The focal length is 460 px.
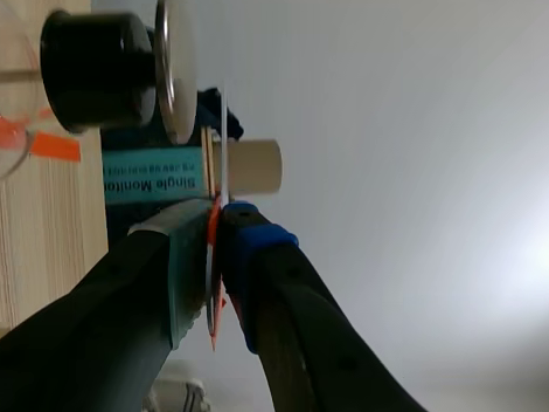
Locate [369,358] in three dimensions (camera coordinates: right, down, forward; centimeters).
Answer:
(1.4, 2.2, 6.8)

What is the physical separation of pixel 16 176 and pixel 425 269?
1.403 meters

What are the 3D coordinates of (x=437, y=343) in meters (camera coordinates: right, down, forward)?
(0.684, 0.577, 1.931)

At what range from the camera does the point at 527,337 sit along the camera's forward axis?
190.8cm

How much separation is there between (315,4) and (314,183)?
47.4 cm

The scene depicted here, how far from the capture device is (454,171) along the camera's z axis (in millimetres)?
1189

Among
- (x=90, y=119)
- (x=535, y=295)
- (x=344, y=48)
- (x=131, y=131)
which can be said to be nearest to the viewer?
(x=90, y=119)

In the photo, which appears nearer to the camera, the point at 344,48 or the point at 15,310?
the point at 15,310

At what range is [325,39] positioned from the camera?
0.906 m

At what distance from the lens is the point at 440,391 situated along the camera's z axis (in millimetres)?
2333

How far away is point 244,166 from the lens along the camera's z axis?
0.629 metres

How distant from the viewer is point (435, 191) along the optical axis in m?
1.241

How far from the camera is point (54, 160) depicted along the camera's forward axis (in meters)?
0.378

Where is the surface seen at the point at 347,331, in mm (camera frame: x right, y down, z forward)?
(12, 20, 73)

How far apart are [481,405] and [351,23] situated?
2.157m

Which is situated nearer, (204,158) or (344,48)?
(204,158)

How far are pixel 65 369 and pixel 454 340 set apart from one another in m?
2.080

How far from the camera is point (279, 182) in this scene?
64.2 cm

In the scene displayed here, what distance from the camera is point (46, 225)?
1.170ft

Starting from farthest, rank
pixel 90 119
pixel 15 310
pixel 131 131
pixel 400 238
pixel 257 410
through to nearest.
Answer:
pixel 257 410 → pixel 400 238 → pixel 131 131 → pixel 15 310 → pixel 90 119

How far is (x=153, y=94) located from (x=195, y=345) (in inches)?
71.90

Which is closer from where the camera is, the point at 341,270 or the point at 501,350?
the point at 341,270
